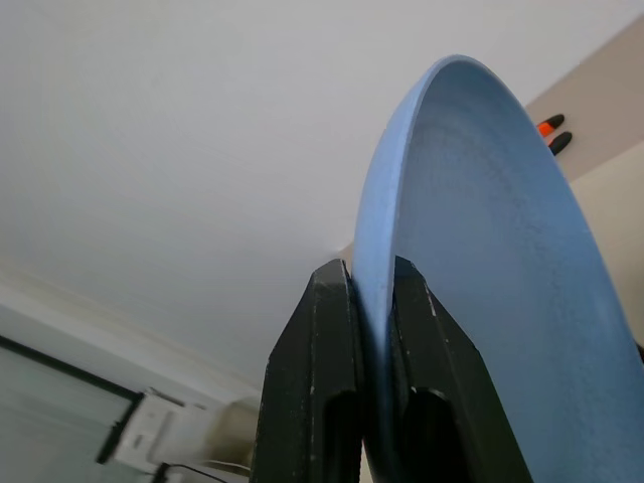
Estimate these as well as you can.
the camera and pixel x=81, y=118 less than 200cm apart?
yes
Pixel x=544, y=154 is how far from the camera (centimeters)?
19.4cm
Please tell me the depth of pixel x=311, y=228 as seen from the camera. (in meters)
0.882m
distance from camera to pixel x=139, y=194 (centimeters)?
89.0cm
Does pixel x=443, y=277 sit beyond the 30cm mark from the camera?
no
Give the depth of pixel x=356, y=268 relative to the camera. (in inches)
3.1in
